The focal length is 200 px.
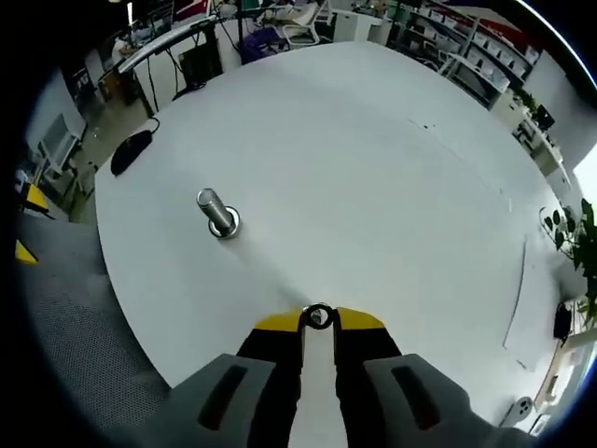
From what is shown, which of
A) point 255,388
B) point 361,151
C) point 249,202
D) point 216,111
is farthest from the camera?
point 216,111

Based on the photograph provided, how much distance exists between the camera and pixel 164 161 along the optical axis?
24.7 cm

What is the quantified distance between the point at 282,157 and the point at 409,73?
1.951 feet

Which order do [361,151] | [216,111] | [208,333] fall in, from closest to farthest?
1. [208,333]
2. [361,151]
3. [216,111]

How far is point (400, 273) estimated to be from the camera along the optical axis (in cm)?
19.9

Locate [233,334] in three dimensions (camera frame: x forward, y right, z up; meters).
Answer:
(0.164, -0.077, -0.111)

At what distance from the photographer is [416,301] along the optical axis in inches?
7.32

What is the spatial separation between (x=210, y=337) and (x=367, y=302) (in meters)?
0.168

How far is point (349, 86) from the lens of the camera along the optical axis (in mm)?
354

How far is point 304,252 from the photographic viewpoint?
20.4 cm

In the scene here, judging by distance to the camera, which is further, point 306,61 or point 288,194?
point 306,61

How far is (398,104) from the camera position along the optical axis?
34.2cm

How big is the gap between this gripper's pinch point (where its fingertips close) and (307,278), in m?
0.067

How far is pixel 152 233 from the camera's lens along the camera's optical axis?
7.84 inches

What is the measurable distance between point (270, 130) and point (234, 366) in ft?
0.980

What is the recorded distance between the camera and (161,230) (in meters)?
0.202

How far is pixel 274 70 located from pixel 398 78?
13.75 inches

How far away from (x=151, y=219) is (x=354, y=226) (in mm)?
269

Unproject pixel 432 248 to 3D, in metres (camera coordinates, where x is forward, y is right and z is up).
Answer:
(0.212, 0.153, -0.032)

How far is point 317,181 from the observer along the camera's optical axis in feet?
0.788

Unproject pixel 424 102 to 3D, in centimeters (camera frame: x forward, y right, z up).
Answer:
(36.8, 29.2, 30.8)

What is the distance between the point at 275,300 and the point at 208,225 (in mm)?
105

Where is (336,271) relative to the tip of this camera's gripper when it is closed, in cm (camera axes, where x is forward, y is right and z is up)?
(7.0, 1.6, 0.6)

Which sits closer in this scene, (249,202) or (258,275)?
(258,275)

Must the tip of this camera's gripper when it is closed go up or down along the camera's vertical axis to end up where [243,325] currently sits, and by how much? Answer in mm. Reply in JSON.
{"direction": "down", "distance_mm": 46}

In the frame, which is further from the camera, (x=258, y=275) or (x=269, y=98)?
(x=269, y=98)

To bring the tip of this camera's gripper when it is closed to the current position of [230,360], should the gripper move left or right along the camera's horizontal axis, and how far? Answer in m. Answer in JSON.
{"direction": "left", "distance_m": 0.039}
